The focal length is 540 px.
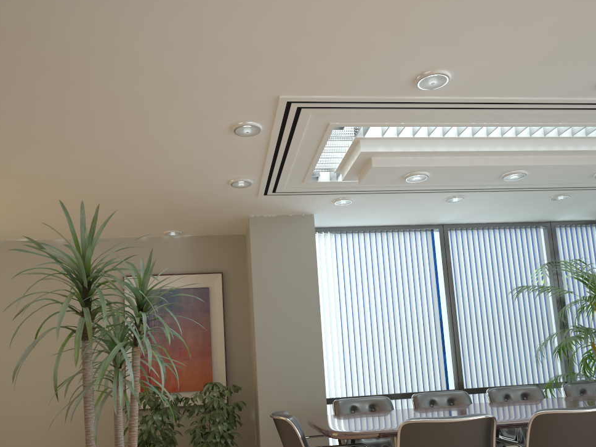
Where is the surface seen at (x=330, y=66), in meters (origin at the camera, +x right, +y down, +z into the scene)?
(0.20, -0.96, 3.47)

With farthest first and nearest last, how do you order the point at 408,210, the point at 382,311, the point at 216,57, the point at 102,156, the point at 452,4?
the point at 382,311
the point at 408,210
the point at 102,156
the point at 216,57
the point at 452,4

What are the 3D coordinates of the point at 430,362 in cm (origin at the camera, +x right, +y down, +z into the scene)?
(180, 188, 720)

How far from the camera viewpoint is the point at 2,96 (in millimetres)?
3558

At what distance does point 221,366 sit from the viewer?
6.93m

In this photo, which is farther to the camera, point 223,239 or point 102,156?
point 223,239

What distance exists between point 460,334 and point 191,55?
5620 mm

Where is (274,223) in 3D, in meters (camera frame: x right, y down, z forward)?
(-0.29, 0.01, 6.61)

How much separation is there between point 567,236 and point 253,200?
488cm

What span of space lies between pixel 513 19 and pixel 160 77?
6.78 ft

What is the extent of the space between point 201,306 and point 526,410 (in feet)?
13.8

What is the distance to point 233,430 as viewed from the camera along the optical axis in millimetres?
6774

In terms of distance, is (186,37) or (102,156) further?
(102,156)

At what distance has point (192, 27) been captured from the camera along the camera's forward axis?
3.01m

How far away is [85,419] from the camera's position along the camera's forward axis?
2.34m

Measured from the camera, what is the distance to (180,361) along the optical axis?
6.88 metres

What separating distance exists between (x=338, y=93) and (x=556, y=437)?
2.69 metres

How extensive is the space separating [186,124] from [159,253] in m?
3.49

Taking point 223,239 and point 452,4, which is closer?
point 452,4

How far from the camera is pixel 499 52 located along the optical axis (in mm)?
3444

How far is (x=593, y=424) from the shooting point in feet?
11.2

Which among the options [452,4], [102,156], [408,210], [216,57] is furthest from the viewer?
[408,210]

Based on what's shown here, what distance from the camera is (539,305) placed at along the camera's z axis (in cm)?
765
